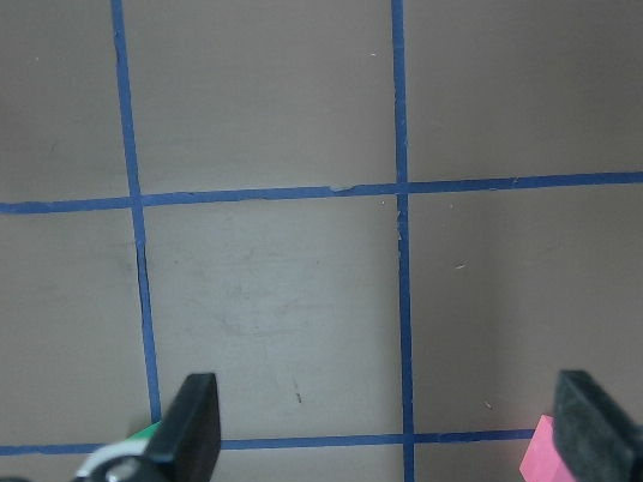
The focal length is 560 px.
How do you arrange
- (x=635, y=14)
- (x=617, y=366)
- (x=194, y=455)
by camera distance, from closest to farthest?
1. (x=194, y=455)
2. (x=635, y=14)
3. (x=617, y=366)

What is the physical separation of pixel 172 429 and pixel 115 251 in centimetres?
43.3

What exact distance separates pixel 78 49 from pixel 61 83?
0.108ft

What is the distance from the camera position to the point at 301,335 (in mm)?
520

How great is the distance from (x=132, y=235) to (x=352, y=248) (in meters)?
0.199

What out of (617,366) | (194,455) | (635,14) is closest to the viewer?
(194,455)

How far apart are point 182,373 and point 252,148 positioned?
0.220 metres

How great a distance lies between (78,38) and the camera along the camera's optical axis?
0.495m

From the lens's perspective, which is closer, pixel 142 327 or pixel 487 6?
pixel 487 6

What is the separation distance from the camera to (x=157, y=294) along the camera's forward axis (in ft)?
1.714

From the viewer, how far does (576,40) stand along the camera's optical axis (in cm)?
47.0

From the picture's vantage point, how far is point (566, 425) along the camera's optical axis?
0.133m

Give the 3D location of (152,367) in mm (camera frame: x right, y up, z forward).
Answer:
(-158, -119, 532)

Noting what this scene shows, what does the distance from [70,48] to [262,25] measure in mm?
168

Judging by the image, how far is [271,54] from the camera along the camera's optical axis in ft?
1.597

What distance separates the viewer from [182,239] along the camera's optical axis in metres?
0.514

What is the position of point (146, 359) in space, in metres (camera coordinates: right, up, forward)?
(-0.163, -0.111, 0.531)

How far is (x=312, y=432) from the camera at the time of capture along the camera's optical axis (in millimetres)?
532

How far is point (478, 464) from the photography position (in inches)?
20.71

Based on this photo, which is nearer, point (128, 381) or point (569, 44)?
point (569, 44)

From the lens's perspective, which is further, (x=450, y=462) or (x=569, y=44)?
(x=450, y=462)

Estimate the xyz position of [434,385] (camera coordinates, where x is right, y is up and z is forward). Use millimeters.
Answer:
(106, -135, 518)
